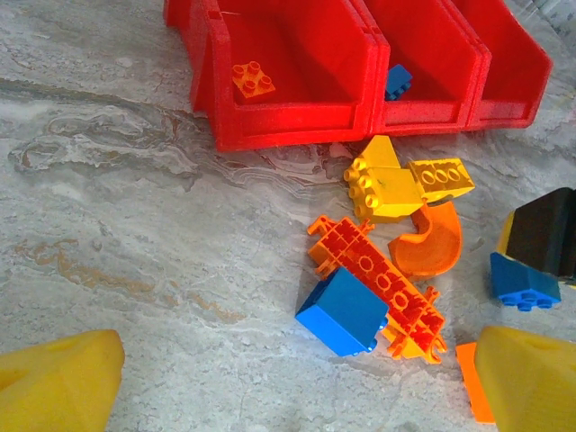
(1) Leaving out the nearer of the blue brick at (x=399, y=76) and the blue lego at (x=343, y=312) to the camera, is the blue brick at (x=399, y=76) the one left?
Solution: Yes.
(2) Which way, left or right, is the wrong direction to pan the camera to centre the blue brick at (x=399, y=76)?
Solution: Left.
